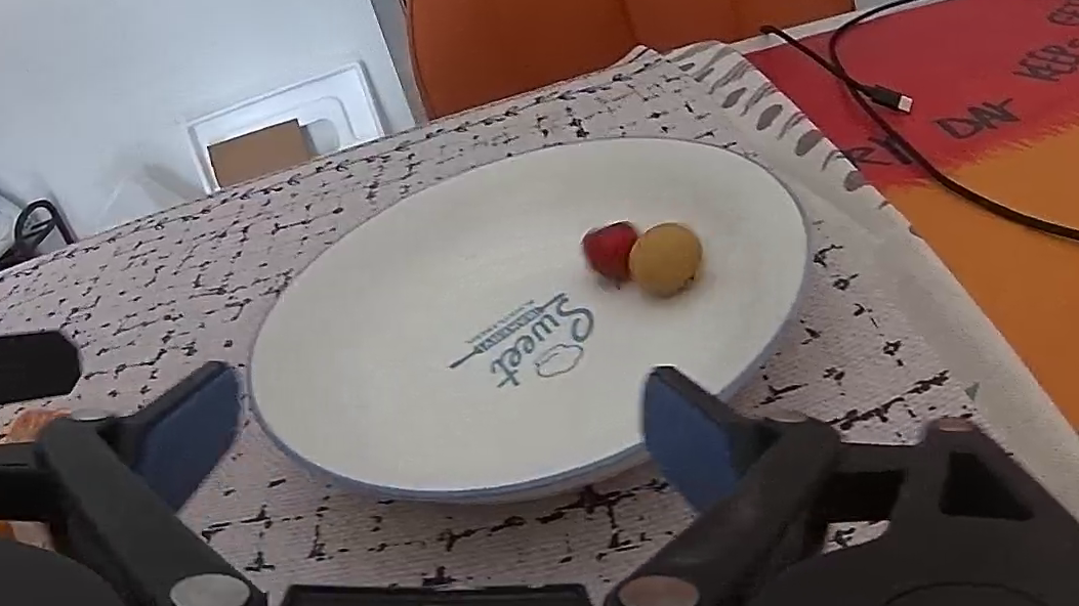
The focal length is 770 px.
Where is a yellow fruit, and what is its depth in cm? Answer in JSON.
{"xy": [668, 252], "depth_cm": 26.2}
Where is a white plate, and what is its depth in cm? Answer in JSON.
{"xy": [452, 354], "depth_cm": 29.0}
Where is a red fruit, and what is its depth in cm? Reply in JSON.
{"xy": [611, 243], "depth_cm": 28.5}
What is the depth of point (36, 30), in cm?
170.3
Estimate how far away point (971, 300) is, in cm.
20.1
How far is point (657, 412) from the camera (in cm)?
11.3
